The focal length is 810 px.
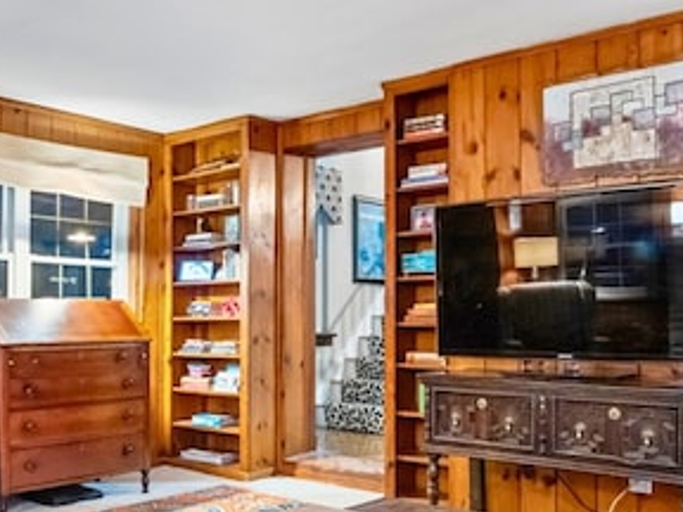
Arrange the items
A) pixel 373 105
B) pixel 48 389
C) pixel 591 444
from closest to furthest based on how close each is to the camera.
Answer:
pixel 591 444 → pixel 48 389 → pixel 373 105

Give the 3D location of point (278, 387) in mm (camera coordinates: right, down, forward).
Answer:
(-433, 893, 5446)

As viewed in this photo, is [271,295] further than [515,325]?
Yes

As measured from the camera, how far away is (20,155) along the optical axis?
470 cm

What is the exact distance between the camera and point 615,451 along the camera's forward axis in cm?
334

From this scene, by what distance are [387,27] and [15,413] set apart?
2619 mm

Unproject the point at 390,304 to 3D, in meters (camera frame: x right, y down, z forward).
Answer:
(0.26, 0.28, 4.60)

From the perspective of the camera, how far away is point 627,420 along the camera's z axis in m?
3.32

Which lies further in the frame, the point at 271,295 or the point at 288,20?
the point at 271,295

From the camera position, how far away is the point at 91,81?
4.38m

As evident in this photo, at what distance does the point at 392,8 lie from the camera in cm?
356

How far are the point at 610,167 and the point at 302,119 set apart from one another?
224 centimetres

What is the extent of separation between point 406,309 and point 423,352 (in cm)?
27

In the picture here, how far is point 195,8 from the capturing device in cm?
342

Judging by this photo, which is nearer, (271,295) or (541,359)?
(541,359)

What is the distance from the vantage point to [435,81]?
14.7 ft

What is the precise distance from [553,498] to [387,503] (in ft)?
4.42

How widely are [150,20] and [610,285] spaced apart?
2268 mm

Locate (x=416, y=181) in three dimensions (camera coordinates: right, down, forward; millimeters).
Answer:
(387, -396, 4569)

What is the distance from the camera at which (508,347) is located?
3.86 meters

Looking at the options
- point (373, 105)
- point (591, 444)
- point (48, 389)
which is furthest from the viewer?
point (373, 105)

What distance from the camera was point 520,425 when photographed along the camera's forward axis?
3.58 m

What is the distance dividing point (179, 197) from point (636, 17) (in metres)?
3.17
